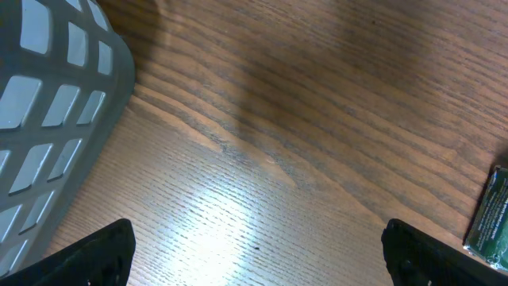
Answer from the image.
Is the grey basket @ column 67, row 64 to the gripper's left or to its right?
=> left
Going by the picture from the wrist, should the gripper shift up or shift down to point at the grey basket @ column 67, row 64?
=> up
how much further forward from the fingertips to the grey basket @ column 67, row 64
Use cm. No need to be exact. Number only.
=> 5
